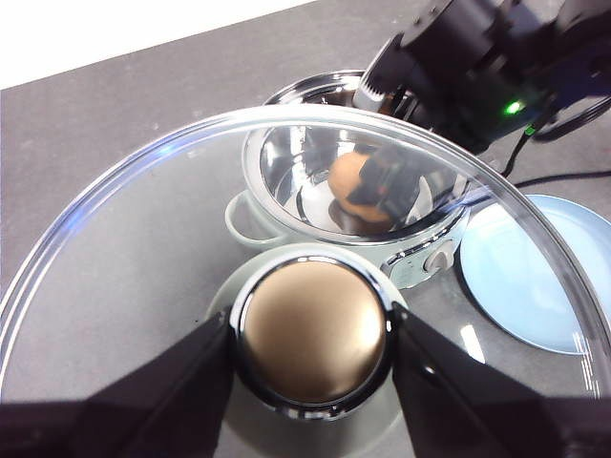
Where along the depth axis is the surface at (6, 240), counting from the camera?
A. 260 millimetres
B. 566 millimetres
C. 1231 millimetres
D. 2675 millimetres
B

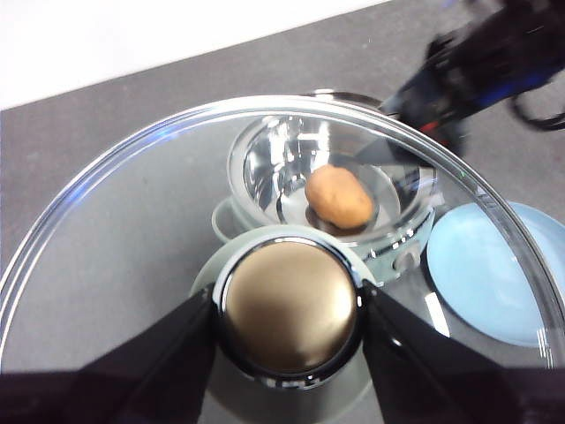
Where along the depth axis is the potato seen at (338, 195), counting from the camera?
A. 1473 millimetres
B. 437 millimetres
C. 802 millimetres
B

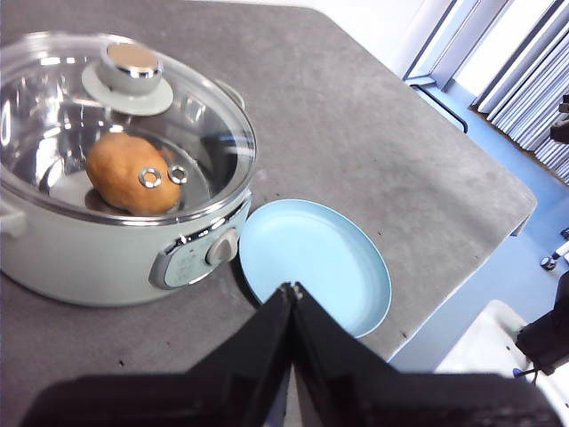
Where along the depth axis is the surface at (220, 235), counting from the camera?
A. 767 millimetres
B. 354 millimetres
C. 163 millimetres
B

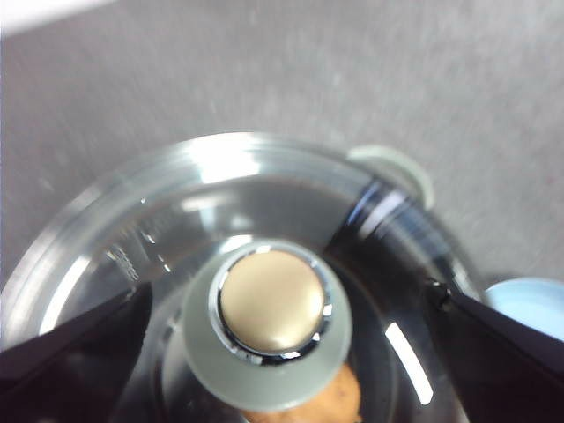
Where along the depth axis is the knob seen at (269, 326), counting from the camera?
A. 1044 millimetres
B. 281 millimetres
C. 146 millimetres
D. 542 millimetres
C

